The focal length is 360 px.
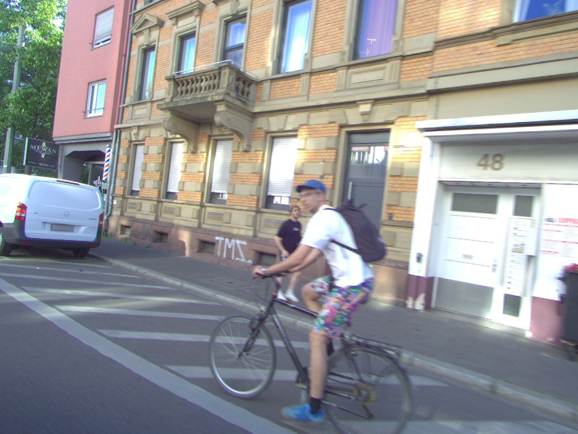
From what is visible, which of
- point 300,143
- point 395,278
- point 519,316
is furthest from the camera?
point 300,143

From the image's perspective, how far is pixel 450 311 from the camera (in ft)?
23.3

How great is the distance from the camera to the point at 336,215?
267cm

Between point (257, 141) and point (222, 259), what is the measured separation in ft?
11.3

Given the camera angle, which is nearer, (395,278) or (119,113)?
(395,278)

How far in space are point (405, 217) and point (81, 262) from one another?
26.4 feet

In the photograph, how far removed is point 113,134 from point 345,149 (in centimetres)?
1095

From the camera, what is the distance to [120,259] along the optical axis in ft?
32.7

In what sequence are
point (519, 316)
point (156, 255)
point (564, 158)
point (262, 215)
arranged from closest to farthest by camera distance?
point (564, 158)
point (519, 316)
point (262, 215)
point (156, 255)

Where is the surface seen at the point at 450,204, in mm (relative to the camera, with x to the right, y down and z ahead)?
(3414, -261, 7316)

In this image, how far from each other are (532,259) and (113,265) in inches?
374

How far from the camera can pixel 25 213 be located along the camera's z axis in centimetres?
818

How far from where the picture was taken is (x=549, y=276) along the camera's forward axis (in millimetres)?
5665

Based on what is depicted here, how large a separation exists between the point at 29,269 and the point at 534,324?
384 inches

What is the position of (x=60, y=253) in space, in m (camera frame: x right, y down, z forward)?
(-6.53, 1.01, 10.64)

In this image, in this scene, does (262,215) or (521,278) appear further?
(262,215)

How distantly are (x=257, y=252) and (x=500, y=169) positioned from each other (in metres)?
6.23

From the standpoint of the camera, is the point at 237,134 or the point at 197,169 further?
the point at 197,169

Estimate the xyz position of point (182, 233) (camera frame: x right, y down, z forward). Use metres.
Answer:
(-3.47, 0.52, 11.92)

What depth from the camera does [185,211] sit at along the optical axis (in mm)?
11995

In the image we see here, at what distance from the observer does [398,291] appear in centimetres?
720

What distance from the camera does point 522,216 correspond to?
6.46 m

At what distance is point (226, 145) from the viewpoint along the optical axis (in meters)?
11.5
